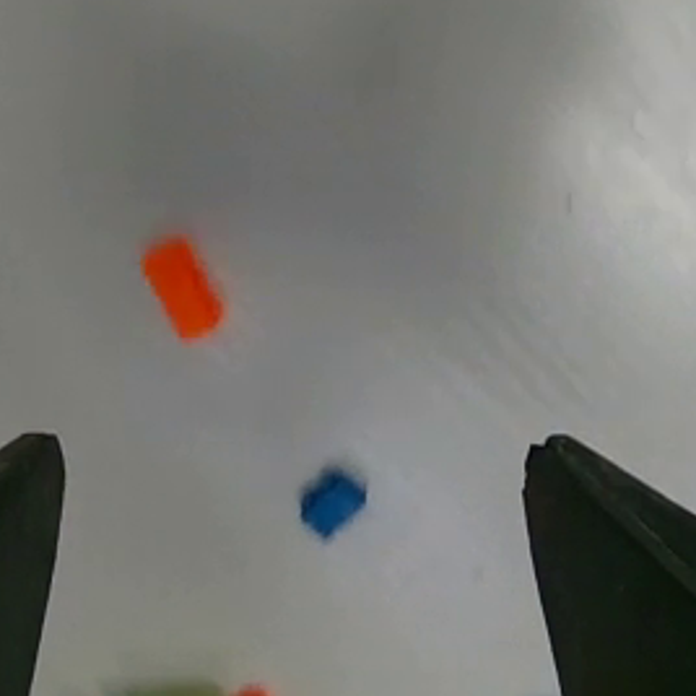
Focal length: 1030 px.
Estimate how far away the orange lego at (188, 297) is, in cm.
25.2
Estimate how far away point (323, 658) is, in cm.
29.0
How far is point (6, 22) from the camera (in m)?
0.239
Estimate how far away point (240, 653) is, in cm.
29.2
